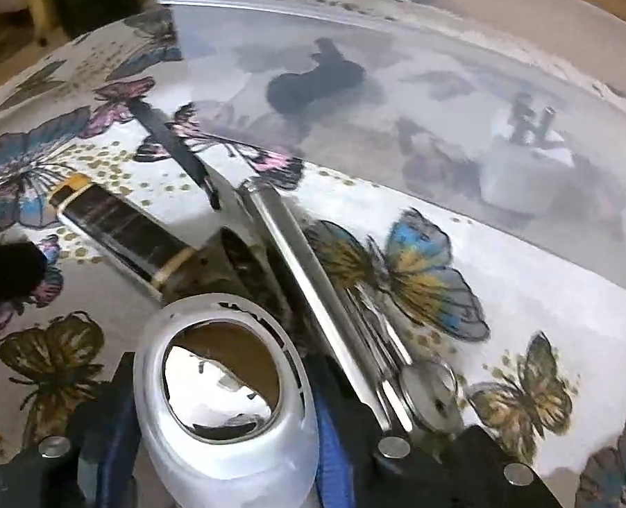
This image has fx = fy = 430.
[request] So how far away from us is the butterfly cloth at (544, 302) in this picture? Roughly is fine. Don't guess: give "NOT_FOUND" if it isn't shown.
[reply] Its depth is about 0.15 m.
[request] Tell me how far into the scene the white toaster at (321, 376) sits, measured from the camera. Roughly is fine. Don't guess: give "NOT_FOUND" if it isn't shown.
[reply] NOT_FOUND
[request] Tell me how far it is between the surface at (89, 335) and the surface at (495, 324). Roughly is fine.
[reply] I get 0.14 m.
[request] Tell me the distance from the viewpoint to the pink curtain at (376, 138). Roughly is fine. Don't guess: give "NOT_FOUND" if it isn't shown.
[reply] NOT_FOUND
